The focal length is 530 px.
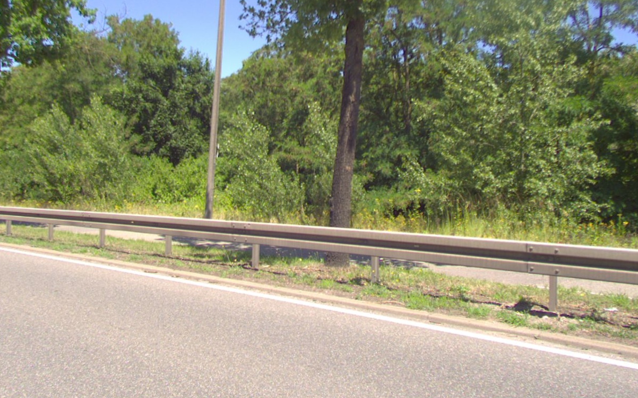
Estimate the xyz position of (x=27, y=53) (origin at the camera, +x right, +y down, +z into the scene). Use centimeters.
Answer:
(-738, -359, 1250)

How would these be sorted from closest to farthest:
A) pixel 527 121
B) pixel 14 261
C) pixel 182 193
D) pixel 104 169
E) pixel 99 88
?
pixel 14 261 < pixel 527 121 < pixel 182 193 < pixel 104 169 < pixel 99 88

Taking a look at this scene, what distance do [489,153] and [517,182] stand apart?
186 cm

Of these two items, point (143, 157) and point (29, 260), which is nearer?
point (29, 260)

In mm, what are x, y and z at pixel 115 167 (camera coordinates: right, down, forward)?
(-8937, -1338, 22373)

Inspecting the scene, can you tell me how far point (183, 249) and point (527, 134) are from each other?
958 centimetres

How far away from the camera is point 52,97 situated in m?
30.0

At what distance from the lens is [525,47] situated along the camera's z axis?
1273 cm

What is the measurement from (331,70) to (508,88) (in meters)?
9.95

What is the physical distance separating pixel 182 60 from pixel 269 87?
10249 millimetres

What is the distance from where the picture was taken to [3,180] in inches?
1127

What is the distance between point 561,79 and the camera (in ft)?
47.4

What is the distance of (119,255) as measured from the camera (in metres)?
9.23

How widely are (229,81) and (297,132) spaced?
74.8 feet

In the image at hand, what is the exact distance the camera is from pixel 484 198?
15.2 metres

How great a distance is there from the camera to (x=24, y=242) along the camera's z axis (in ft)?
35.7

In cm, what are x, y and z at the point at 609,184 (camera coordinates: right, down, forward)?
(874, -49, 1729)

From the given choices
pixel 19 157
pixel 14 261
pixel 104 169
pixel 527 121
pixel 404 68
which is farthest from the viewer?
pixel 19 157

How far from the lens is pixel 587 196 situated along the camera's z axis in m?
13.9

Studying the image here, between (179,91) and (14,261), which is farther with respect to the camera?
(179,91)

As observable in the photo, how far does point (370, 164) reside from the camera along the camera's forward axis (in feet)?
68.7

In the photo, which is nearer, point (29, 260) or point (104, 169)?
point (29, 260)

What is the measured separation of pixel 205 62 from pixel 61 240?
24.1 meters
